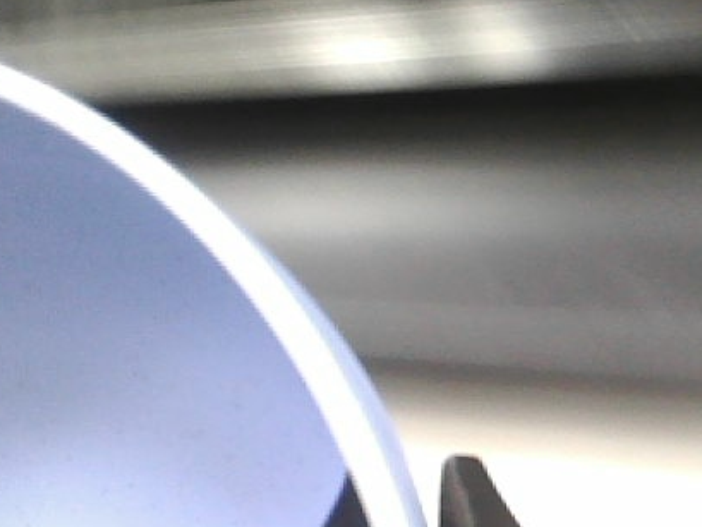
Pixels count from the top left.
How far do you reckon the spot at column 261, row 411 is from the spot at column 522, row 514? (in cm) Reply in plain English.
A straight line from the spot at column 261, row 411 to the spot at column 522, row 514 would be 23.6 centimetres long.
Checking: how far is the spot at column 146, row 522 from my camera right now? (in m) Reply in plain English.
Looking through the camera, the spot at column 146, row 522 is about 0.162 metres away.
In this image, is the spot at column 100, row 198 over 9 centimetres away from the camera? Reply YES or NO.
YES.
